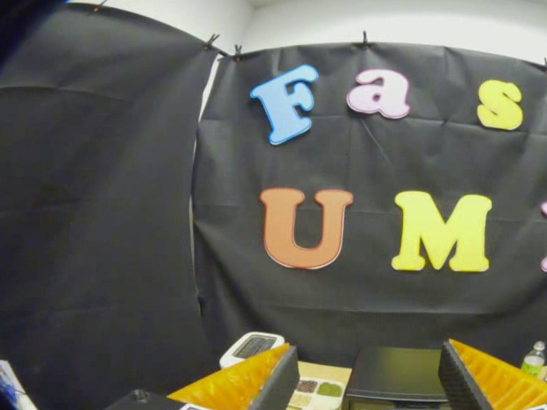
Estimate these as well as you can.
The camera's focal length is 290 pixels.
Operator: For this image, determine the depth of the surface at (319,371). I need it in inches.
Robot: 28.5
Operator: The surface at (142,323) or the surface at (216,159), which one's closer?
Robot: surface at (142,323)
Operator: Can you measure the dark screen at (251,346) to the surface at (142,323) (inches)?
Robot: 17.1
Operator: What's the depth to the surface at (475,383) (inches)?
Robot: 2.7
